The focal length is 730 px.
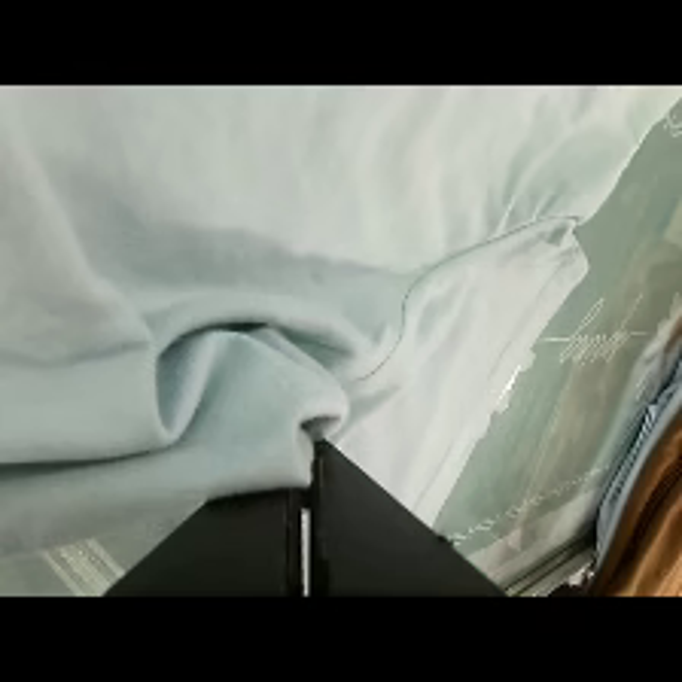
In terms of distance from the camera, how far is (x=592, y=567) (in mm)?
679

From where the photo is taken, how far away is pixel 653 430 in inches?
23.09

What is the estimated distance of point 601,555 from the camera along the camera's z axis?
0.66 m

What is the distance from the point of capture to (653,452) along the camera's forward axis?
58.7 cm
